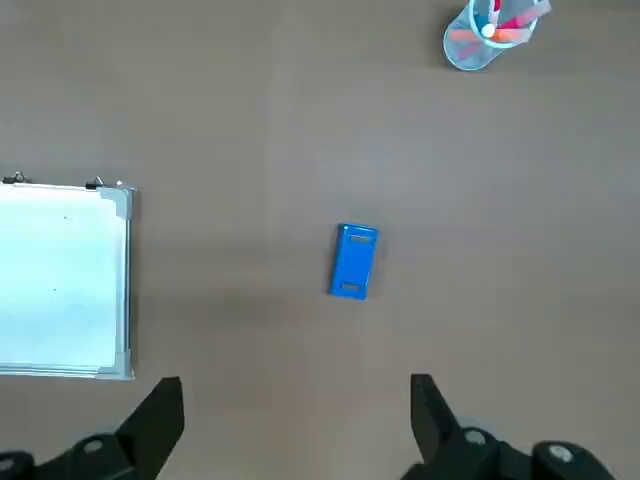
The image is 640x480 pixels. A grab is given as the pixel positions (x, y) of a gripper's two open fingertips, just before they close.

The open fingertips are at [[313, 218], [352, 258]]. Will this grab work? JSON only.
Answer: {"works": false, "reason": "finger_hits_object"}

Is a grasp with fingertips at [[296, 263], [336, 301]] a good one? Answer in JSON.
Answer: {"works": false, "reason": "slips"}

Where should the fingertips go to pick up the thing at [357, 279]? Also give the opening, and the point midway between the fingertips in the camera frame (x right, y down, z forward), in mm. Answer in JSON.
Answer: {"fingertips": [[328, 255], [375, 263]], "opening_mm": 74, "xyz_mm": [47, 28, 595]}

